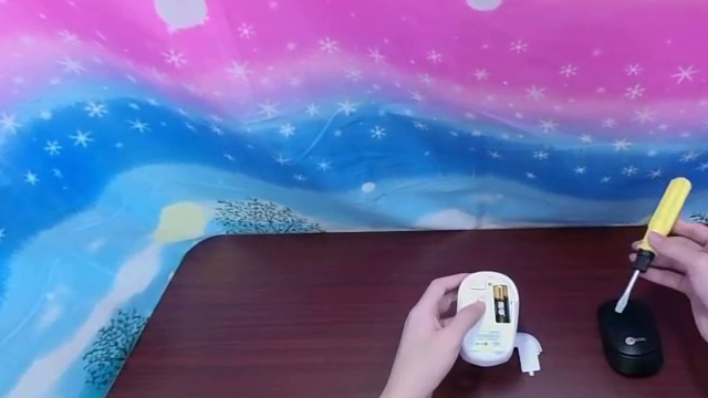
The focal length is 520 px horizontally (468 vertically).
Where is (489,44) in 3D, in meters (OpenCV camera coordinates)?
(0.108, -0.139, 0.413)

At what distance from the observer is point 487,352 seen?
460mm

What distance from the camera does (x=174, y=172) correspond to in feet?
2.231

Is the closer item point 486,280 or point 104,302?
point 486,280

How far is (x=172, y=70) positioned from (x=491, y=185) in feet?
1.155

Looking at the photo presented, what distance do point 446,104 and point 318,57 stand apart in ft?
0.429

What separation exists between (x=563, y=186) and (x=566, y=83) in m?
0.184

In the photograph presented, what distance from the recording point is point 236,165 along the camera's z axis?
639 millimetres

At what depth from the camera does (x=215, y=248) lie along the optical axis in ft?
2.576

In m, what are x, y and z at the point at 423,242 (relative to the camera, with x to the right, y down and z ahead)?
(0.094, 0.065, 0.709)

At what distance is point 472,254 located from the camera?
0.676 meters

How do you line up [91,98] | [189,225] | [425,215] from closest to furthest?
1. [91,98]
2. [425,215]
3. [189,225]

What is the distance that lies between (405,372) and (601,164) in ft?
0.983

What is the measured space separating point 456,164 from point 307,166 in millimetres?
167

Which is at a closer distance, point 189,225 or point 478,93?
point 478,93

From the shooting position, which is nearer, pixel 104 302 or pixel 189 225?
pixel 104 302

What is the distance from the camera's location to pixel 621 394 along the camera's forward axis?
1.563 feet

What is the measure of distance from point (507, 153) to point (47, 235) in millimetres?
455

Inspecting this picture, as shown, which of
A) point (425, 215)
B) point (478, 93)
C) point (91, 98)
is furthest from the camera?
point (425, 215)

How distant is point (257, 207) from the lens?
0.728 metres

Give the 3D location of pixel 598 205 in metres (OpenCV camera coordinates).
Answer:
(0.294, 0.008, 0.589)

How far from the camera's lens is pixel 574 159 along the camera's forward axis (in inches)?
19.63

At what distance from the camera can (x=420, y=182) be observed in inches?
24.78
